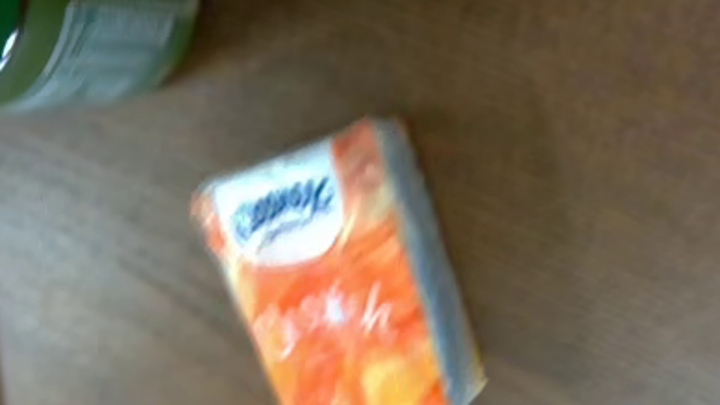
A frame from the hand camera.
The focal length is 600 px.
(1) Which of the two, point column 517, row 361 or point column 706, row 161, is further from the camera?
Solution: point column 517, row 361
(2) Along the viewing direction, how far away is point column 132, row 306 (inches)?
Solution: 7.7
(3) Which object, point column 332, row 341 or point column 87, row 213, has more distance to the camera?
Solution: point column 87, row 213
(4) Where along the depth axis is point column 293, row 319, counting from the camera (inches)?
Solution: 5.7
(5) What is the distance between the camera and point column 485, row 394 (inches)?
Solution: 6.4
